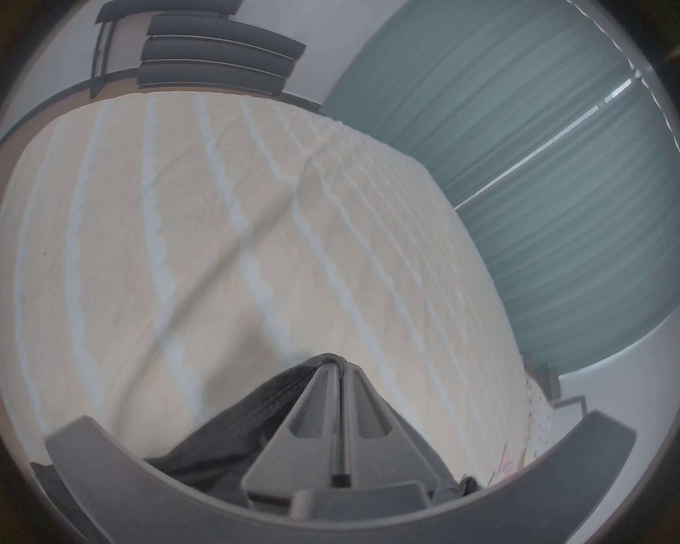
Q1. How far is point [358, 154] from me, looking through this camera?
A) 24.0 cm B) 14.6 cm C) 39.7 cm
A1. C)

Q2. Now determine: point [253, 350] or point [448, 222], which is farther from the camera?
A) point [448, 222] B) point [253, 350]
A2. A)

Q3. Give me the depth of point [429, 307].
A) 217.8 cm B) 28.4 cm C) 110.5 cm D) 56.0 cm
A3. B)

